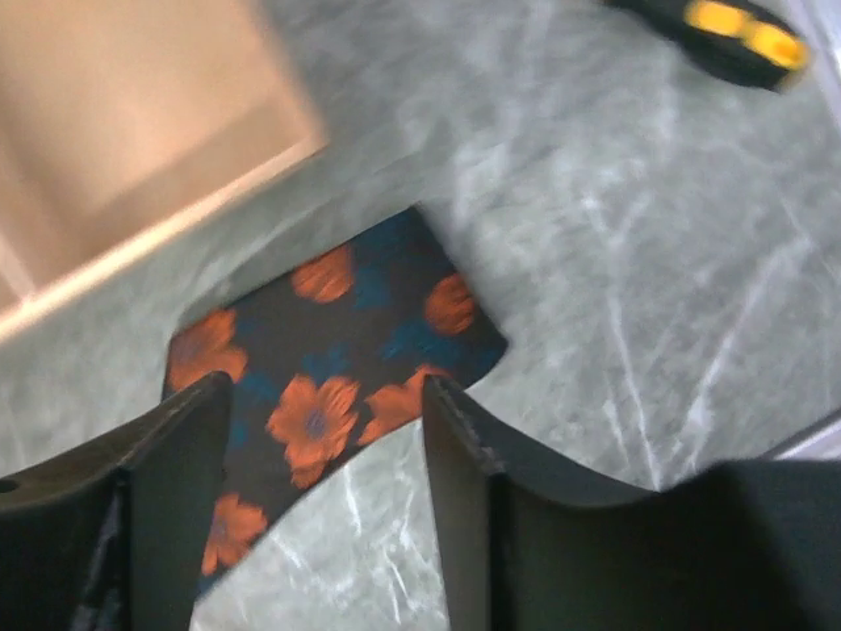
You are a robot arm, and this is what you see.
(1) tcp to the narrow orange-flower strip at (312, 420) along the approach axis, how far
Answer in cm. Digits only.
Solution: 3.4
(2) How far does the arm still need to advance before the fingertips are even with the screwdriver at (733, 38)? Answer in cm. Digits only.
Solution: 13.2
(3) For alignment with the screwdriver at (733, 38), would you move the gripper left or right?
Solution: right
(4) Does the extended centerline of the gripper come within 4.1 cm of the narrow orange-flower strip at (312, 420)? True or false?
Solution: False.
